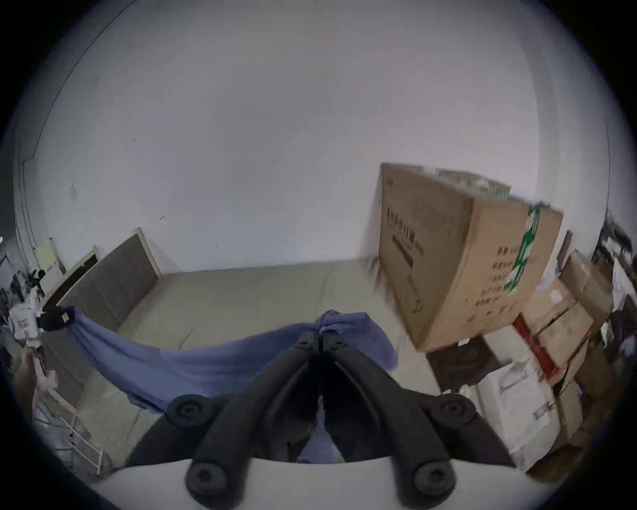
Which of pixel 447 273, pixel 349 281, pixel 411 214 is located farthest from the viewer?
pixel 349 281

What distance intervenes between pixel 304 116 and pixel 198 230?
32.56 inches

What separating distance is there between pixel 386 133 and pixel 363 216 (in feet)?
1.397

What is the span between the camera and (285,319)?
70.8 cm

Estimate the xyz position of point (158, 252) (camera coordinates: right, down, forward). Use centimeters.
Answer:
(-111.8, -2.2, 101.0)

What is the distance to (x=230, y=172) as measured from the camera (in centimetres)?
79.9

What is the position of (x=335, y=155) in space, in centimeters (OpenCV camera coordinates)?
(7.8, -45.4, 77.7)

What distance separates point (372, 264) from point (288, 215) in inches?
20.17

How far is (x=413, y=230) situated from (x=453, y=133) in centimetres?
66.6

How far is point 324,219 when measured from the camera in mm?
938

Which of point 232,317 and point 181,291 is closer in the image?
point 232,317

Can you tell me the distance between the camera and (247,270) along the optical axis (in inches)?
40.56

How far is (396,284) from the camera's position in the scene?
76.3cm

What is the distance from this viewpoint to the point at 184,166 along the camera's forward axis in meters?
0.757

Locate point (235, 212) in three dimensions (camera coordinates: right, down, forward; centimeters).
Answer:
(-43.5, -22.6, 90.5)

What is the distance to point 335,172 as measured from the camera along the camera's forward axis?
821 millimetres

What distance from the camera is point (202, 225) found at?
0.932 m

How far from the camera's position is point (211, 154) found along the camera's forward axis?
744 millimetres

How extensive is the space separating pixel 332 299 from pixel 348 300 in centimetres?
6.5

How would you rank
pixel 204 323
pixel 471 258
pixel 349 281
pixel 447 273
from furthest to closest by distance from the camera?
1. pixel 349 281
2. pixel 204 323
3. pixel 447 273
4. pixel 471 258

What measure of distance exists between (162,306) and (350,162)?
48.57 inches

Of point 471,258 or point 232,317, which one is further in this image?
point 232,317
